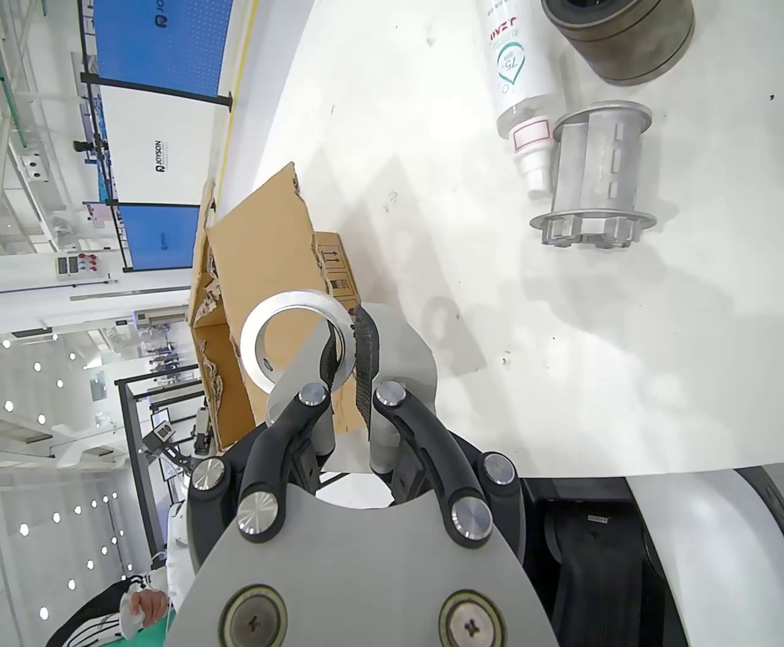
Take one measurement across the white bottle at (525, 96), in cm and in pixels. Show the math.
True span ≈ 3.6 cm
Edges: (493, 101), (559, 91)
Span in the image = √((559 - 493)² + (101 - 91)²) = 67 px
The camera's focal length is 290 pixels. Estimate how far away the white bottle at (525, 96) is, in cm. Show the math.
Distance from the camera = focal length · true span / span in the image = 290 · 3.6 / 67 = 15.6 cm
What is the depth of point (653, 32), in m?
0.107
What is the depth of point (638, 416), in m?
0.166
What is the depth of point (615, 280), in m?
0.167
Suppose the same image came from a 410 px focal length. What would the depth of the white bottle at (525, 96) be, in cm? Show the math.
Distance from the camera = focal length · true span / span in the image = 410 · 3.6 / 67 = 22.0 cm
